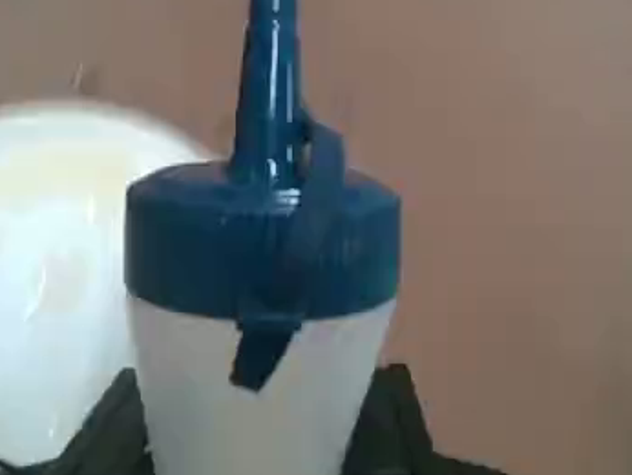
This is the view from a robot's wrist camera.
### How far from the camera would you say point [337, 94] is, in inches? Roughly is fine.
Roughly 15 inches.

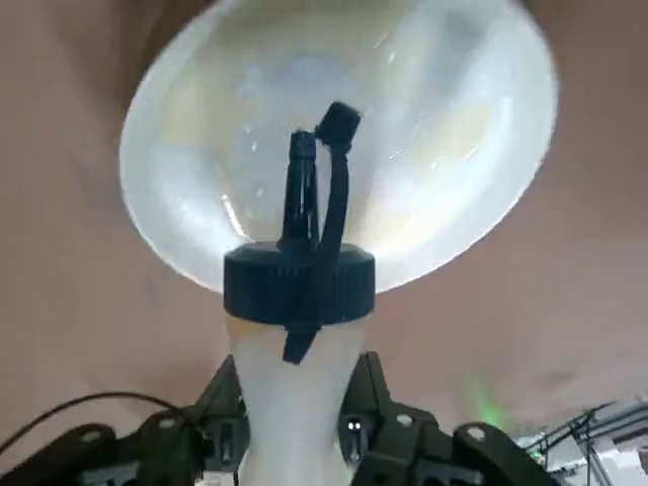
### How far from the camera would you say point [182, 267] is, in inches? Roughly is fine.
Roughly 8 inches.

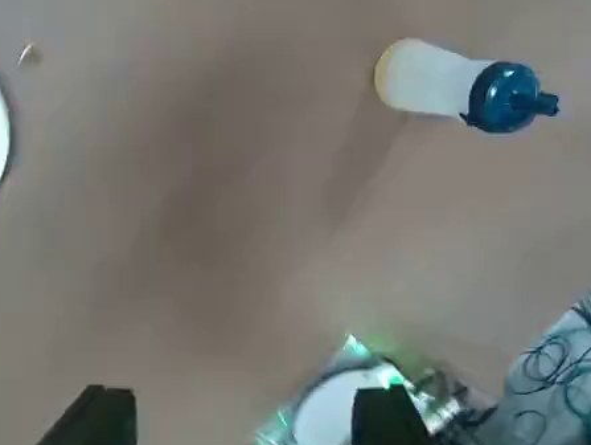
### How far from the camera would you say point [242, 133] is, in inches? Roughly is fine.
Roughly 19 inches.

